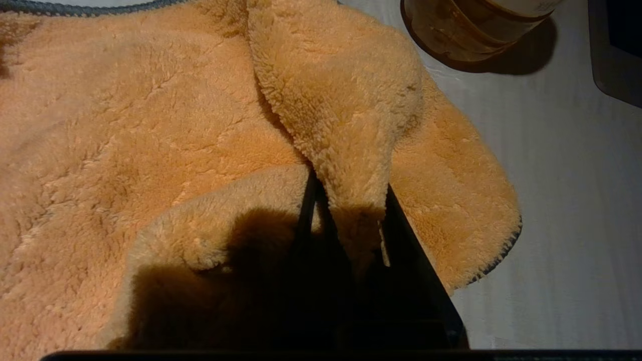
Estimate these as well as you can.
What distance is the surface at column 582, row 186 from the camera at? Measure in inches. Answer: About 6.1in from the camera.
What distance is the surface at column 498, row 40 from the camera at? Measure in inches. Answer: About 5.8in from the camera.
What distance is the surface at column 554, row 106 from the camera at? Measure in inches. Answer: About 6.6in from the camera.
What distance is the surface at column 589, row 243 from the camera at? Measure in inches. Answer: About 5.8in from the camera.
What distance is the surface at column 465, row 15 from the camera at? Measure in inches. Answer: About 5.5in from the camera.
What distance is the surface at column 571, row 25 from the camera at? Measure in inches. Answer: About 7.4in from the camera.
